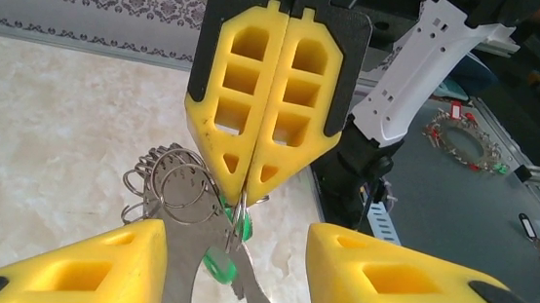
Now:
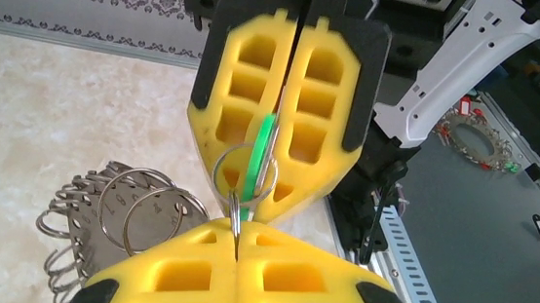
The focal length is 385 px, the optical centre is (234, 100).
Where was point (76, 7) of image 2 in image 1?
[82, 14]
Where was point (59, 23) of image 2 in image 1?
[67, 29]
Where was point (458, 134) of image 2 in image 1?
[448, 137]
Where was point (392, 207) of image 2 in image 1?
[380, 203]
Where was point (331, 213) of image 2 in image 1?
[321, 207]
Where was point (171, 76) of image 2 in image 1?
[171, 78]
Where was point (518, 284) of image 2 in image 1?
[501, 277]
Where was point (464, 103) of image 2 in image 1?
[455, 107]
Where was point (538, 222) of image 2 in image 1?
[524, 221]
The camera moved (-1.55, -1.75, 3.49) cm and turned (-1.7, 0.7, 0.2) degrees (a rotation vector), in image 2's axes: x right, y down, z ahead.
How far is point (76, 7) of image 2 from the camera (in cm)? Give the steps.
In image 1: (82, 14)
Lens distortion: small
With the camera's turn undone = (82, 14) rotated by (1.7, -0.7, -0.2) degrees = (75, 2)
Parallax in y = 2 - 7 = -5 px, too small to triangulate
Estimated depth ≈ 68.4 cm
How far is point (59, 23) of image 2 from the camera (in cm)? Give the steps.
In image 1: (67, 29)
Lens distortion: small
With the camera's turn undone = (67, 29) rotated by (1.7, -0.7, -0.2) degrees = (60, 17)
Parallax in y = 17 - 23 = -6 px, too small to triangulate
Estimated depth ≈ 70.3 cm
